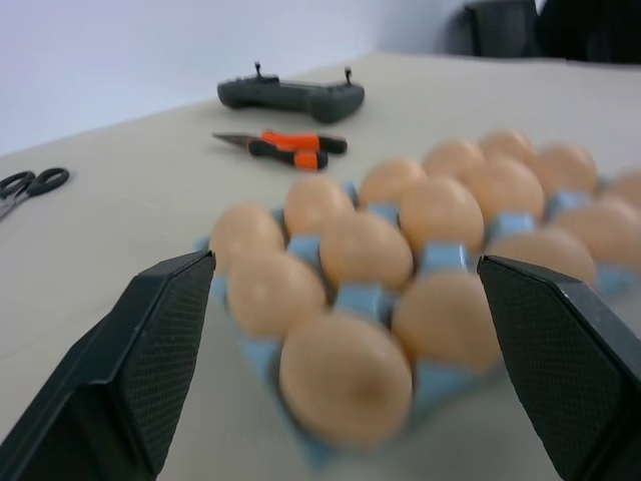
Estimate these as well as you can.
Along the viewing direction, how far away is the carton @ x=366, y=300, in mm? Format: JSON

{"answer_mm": 153}

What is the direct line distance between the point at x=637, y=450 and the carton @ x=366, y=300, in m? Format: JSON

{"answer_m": 0.102}

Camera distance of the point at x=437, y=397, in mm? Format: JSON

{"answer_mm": 126}

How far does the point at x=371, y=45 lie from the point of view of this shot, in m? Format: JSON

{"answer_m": 0.834}

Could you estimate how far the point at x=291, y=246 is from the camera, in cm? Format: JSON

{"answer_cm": 19.5}

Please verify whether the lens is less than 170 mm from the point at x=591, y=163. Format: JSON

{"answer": false}

